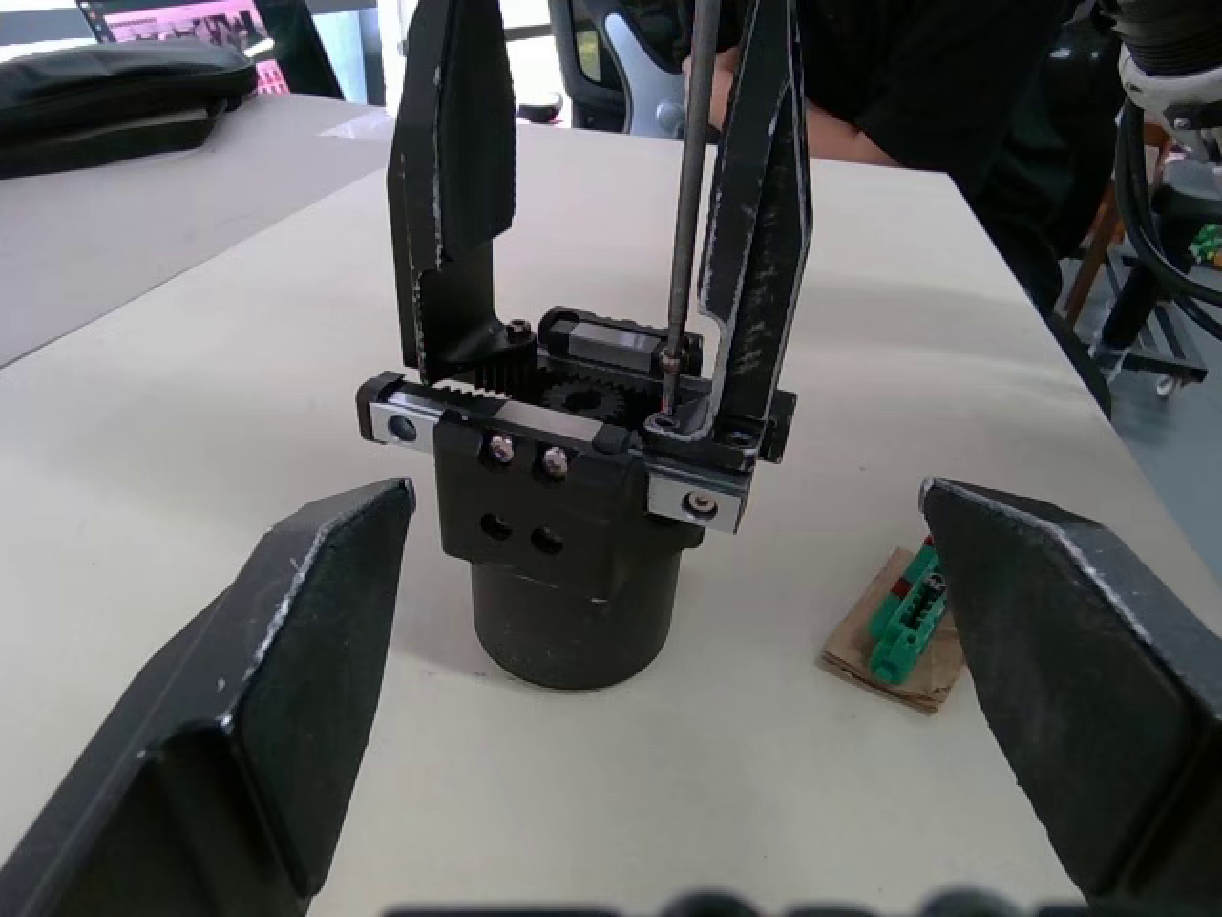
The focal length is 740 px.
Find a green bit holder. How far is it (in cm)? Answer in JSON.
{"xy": [905, 621], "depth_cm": 16.9}
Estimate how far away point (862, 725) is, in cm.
15.5
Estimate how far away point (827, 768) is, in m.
0.146
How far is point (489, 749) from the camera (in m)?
0.149
